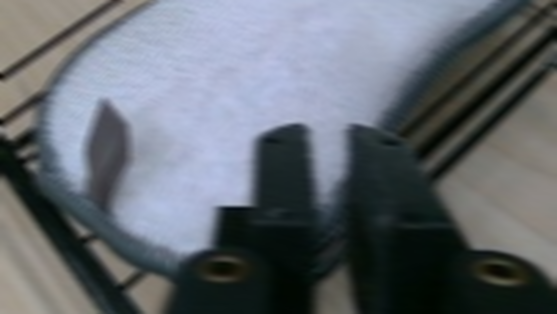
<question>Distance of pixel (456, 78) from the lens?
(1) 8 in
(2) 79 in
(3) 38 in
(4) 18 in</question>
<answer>1</answer>
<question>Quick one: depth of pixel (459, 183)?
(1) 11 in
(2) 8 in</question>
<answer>2</answer>
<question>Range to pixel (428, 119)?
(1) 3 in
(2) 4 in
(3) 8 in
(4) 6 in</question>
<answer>3</answer>
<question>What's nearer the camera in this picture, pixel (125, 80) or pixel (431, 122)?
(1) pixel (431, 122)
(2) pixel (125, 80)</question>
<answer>2</answer>
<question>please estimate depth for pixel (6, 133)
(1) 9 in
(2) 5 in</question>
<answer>1</answer>
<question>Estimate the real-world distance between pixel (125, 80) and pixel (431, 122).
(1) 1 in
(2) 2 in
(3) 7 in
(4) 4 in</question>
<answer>4</answer>
